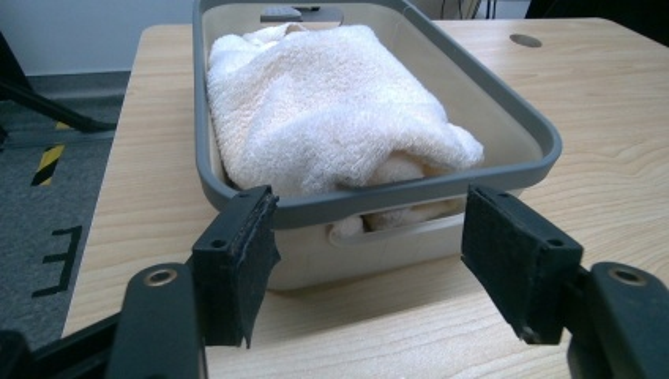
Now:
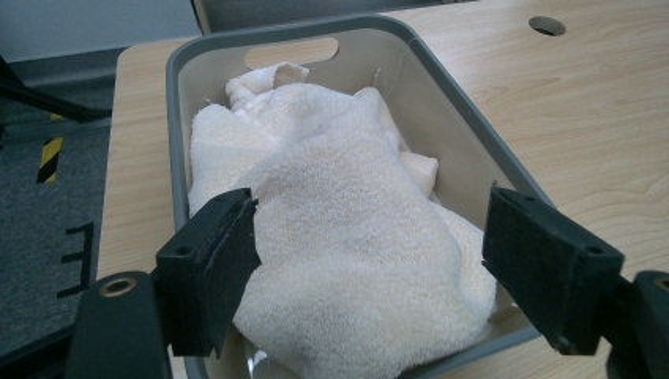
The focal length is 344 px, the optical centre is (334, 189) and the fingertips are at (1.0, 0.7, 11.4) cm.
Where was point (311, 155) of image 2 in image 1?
[319, 40]
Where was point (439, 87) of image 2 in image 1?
[430, 41]
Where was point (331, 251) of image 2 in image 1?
[332, 107]
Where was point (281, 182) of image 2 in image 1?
[291, 59]
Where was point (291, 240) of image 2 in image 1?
[296, 102]
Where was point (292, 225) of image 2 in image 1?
[298, 91]
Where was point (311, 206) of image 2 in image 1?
[316, 76]
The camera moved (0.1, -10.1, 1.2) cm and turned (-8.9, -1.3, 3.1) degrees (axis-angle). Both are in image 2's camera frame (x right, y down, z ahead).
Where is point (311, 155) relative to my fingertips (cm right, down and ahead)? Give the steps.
In image 1: (319, 40)
Lens distortion: small
With the camera's turn undone = (319, 40) rotated by (8.9, 1.3, -3.1) degrees = (316, -27)
Parallax in y = -27 - 155 = -182 px
Pixels from centre = -27 - 189 = -216 px
Depth = (focal length * move down - pixels from centre * move ahead) / parallax = (344 * (-10.1) - (-216) * 1.2) / (-182) = (-3474.4 - (-259.2)) / (-182) = -3215.2 / (-182) = 17.7 cm
Right of the camera = (x - centre x) * depth / focal length = (311 - 334) * 17.7 / 344 = -1.2 cm
Down from the camera = (y - centre y) * depth / focal length = (155 - 189) * 17.7 / 344 = -1.7 cm
From the fingertips = (right, down, depth) - fingertips = (-1.2, -1.7, 17.7) - (1.0, 0.7, 11.4) = (-2.2, -2.4, 6.3) cm
Between the fingers? no
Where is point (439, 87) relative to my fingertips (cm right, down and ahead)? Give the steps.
In image 1: (430, 41)
Lens distortion: small
With the camera's turn undone = (430, 41) rotated by (8.9, 1.3, -3.1) degrees = (437, -35)
Parallax in y = -35 - 87 = -122 px
Pixels from centre = -35 - 189 = -224 px
Depth = (focal length * move down - pixels from centre * move ahead) / parallax = (344 * (-10.1) - (-224) * 1.2) / (-122) = (-3474.4 - (-268.8)) / (-122) = -3205.6 / (-122) = 26.3 cm
Right of the camera = (x - centre x) * depth / focal length = (439 - 334) * 26.3 / 344 = 8.0 cm
Down from the camera = (y - centre y) * depth / focal length = (87 - 189) * 26.3 / 344 = -7.8 cm
From the fingertips = (right, down, depth) - fingertips = (8.0, -7.8, 26.3) - (1.0, 0.7, 11.4) = (7.0, -8.5, 14.9) cm
Between the fingers? no
